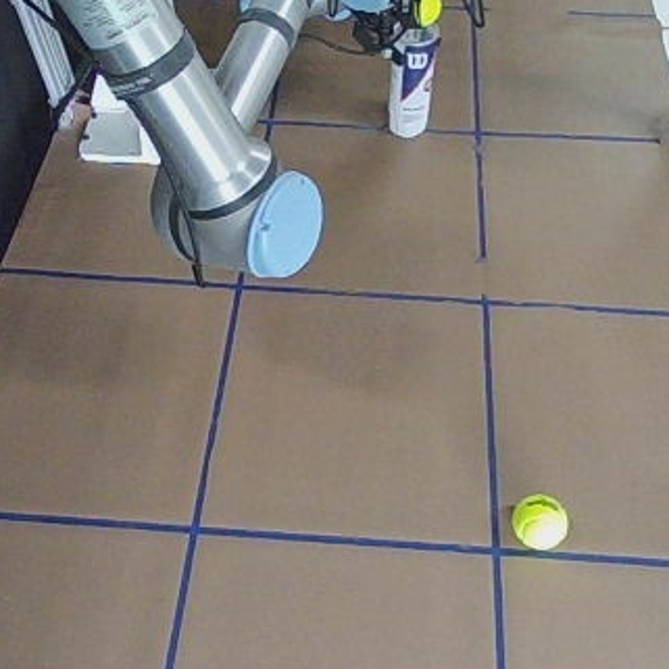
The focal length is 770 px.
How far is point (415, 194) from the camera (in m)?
1.37
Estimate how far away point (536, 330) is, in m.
1.21
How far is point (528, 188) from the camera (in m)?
1.39
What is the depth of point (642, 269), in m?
1.28
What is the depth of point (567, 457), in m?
1.08
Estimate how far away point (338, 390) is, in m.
1.14
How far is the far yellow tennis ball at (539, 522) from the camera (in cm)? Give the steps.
Physical span ≈ 6.8 cm
Opposite edges: (520, 502), (558, 541)
Span in the image = √((558 − 520)² + (541 − 502)²) = 54 px
Depth = focal length × physical span ÷ span in the image = 770 × 6.8 ÷ 54 = 97.0 cm
